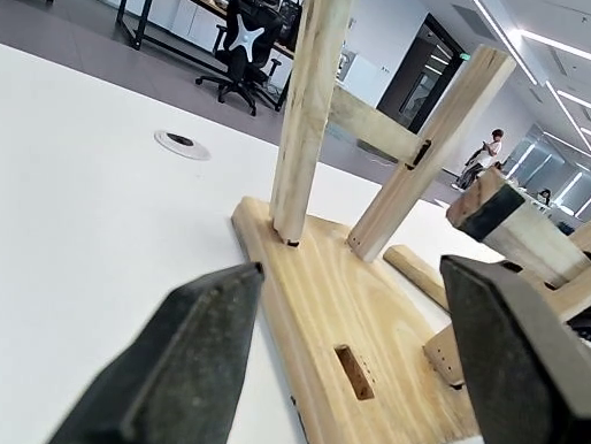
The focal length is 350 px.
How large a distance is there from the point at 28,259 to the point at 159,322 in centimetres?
18.4

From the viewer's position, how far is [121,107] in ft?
1.413

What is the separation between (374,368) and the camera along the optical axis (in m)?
0.203

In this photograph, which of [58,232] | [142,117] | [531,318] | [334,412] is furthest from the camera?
[142,117]

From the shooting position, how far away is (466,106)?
0.273 m

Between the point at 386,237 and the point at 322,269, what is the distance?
0.080 metres

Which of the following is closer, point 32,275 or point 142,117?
point 32,275

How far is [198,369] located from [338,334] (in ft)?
0.542

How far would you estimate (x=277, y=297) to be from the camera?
0.232 meters

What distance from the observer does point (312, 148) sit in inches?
9.64

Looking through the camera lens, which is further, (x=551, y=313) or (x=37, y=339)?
(x=37, y=339)

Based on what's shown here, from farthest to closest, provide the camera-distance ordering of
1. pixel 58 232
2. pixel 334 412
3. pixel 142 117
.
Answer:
pixel 142 117, pixel 58 232, pixel 334 412

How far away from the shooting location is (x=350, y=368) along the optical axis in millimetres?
202

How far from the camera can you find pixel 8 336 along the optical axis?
16.5 centimetres

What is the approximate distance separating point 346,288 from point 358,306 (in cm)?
2.0

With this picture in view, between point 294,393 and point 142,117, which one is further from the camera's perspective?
point 142,117

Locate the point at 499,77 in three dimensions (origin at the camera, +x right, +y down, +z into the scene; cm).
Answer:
(15.6, -11.1, 26.3)

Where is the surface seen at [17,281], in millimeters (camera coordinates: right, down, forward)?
(-139, 31, 191)

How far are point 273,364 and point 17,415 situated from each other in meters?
0.115

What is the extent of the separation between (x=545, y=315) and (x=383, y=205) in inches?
10.21

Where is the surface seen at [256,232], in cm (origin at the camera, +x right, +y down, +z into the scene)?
(-3.0, 0.9, 28.3)

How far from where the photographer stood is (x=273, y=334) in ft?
0.732

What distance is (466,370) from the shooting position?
76 millimetres
